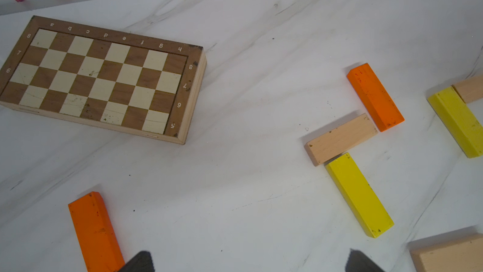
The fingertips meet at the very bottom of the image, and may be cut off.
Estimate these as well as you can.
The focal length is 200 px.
can u tell if the yellow plank located at (373,217) is left or right of gripper Answer: right
With respect to the TCP, which is closer, the orange block located at (94,231) or the chequered board located at (103,81)? Answer: orange block
How far ahead, along the approach direction, is the yellow plank located at (373,217) from the gripper fingers? (in mm) Number only. Answer: 108
